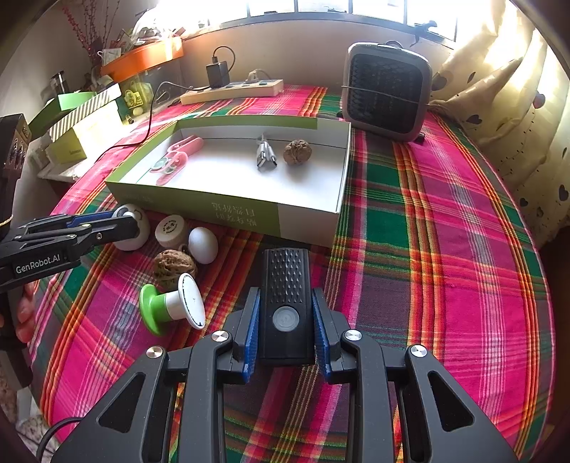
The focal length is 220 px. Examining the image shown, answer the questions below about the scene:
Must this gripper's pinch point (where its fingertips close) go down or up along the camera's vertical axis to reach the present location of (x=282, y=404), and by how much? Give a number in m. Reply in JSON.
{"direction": "down", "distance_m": 0.052}

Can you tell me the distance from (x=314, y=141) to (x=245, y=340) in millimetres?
226

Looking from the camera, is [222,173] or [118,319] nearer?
[118,319]

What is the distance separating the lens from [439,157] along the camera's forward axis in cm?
23.4

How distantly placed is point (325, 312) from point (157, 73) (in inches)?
28.61

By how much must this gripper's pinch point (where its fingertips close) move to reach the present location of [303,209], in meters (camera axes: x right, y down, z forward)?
(0.011, -0.054, 0.000)

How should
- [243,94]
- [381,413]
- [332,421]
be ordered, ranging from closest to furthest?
[381,413] → [332,421] → [243,94]

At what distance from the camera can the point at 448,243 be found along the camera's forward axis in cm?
14.9

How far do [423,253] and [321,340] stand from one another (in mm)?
118

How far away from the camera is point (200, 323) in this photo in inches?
4.12

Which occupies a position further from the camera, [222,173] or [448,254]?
[222,173]

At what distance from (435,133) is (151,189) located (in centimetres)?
43.1

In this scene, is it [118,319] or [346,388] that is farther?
[118,319]

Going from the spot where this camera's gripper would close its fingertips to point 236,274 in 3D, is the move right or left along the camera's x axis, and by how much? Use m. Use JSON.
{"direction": "left", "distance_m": 0.033}

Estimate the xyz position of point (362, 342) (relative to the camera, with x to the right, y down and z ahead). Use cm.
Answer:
(2.9, 3.9, 7.2)

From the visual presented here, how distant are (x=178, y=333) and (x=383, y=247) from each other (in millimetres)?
155

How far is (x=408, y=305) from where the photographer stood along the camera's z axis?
123 millimetres

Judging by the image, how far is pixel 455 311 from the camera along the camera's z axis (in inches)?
4.48

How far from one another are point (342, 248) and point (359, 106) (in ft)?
0.682

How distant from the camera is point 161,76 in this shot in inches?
17.52

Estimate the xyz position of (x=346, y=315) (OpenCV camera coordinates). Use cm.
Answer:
(3.8, 4.6, 12.3)

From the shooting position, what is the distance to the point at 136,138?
33.0 cm

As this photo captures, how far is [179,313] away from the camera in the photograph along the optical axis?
4.10 inches

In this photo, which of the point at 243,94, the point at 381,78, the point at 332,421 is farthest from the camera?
the point at 243,94

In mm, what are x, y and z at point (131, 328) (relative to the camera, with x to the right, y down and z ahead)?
(-108, 64, 120)

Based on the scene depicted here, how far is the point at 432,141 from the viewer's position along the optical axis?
265mm

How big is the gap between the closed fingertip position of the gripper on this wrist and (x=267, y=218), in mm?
54
